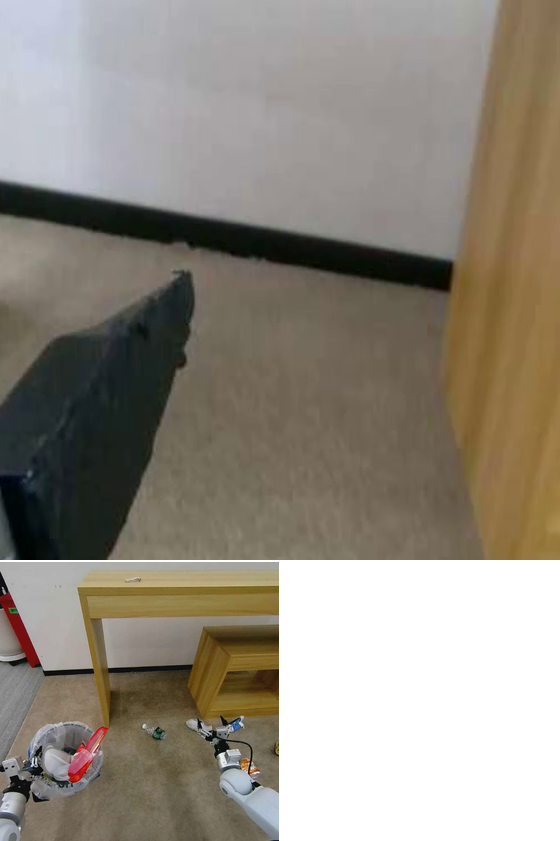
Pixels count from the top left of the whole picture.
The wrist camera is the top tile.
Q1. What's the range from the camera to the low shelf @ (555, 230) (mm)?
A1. 402

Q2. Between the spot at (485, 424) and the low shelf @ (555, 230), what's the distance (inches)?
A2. 7.6

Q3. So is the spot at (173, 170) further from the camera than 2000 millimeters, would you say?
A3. no

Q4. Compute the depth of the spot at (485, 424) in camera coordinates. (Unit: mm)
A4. 532

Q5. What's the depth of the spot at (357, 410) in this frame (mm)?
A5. 701

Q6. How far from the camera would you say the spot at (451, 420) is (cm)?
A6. 68.2

